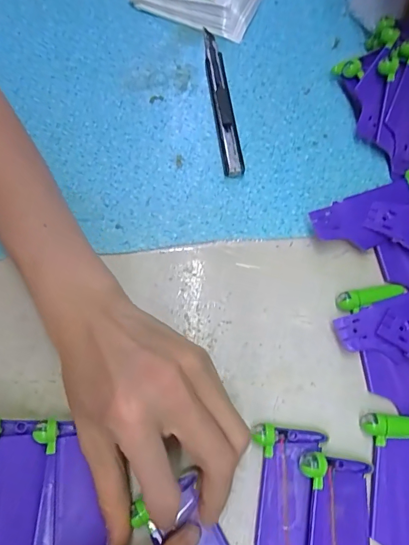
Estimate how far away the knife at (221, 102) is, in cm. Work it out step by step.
Edge pixels: (209, 32), (235, 177)
Actual size across the line of sight ~ 12.0 cm
Size in pixels = sqrt((235 - 209)**2 + (177 - 32)**2) = 147 px
Focal length ~ 400 px
Distance = focal length * actual size / size in pixels = 400 * 12.0 / 147 = 32.7 cm
